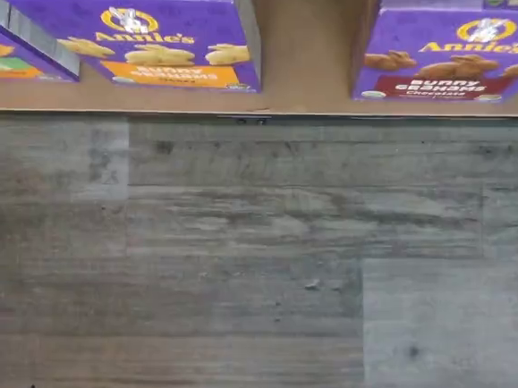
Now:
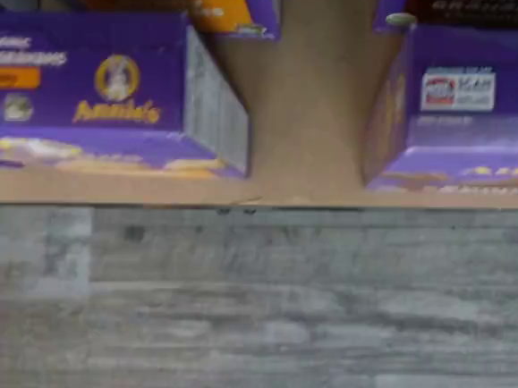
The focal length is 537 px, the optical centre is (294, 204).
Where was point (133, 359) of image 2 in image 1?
[164, 249]
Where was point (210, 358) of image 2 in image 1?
[227, 247]
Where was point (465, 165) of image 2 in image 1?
[421, 37]
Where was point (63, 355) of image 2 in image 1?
[106, 246]
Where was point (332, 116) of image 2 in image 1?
[327, 42]
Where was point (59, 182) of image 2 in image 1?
[110, 94]
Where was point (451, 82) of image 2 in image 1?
out of view
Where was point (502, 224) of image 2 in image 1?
[462, 138]
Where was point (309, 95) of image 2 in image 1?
[309, 25]
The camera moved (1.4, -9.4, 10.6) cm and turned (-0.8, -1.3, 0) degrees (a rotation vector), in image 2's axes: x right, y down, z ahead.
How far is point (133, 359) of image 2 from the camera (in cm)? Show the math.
Same point in image 1: (164, 249)
Lens distortion: small
Without the rotation = (164, 249) rotated by (0.8, 1.3, 0) degrees = (177, 241)
Shift in y = 241 - 359 = -118 px
Pixels from centre = 241 - 204 = 37 px
Depth = (focal length * move down - pixels from centre * move ahead) / shift = (537 * (-9.4) - 37 * 10.6) / (-118) = (-5047.8 - 392.2) / (-118) = -5440 / (-118) = 46.1 cm
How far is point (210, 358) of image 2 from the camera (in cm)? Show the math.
Same point in image 1: (227, 247)
Lens distortion: small
Without the rotation = (227, 247) rotated by (0.8, 1.3, 0) degrees = (239, 239)
Shift in y = 239 - 358 = -119 px
Pixels from centre = 239 - 204 = 35 px
Depth = (focal length * move down - pixels from centre * move ahead) / shift = (537 * (-9.4) - 35 * 10.6) / (-119) = (-5047.8 - 371) / (-119) = -5418.8 / (-119) = 45.5 cm
